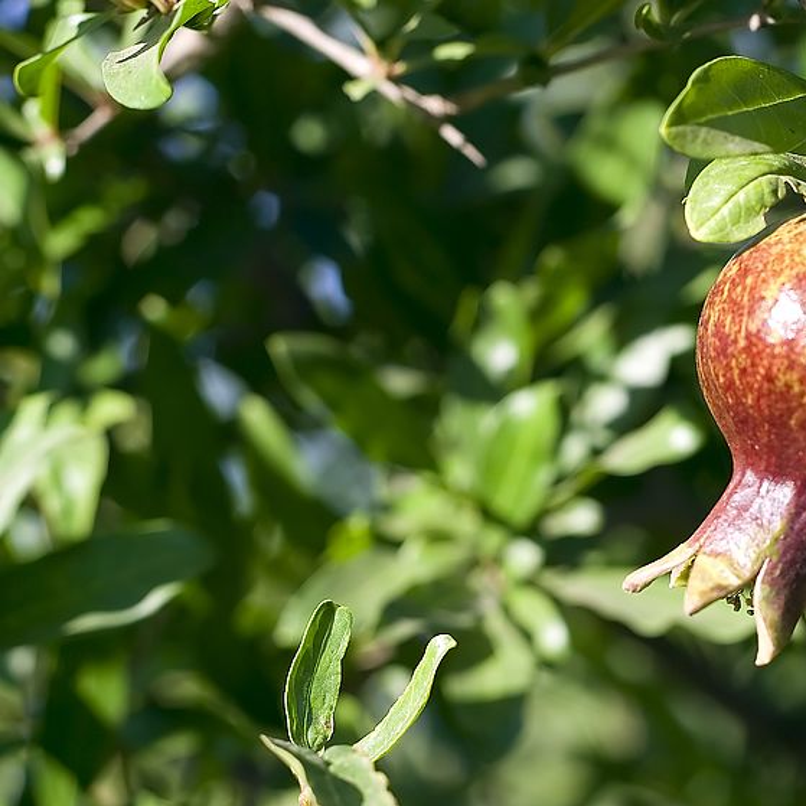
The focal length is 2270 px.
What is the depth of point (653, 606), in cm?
50.2
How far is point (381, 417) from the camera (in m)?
0.528
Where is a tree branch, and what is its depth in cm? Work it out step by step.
Pixel: (597, 59)
Opposite edges: (453, 103), (767, 16)
Apparent size = √((767 - 453)² + (103 - 16)²) = 326 px
Real size ≈ 6.3 cm
Depth = focal length × real size / apparent size = 2270 × 6.3 / 326 = 43.9 cm
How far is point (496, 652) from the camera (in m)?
0.513
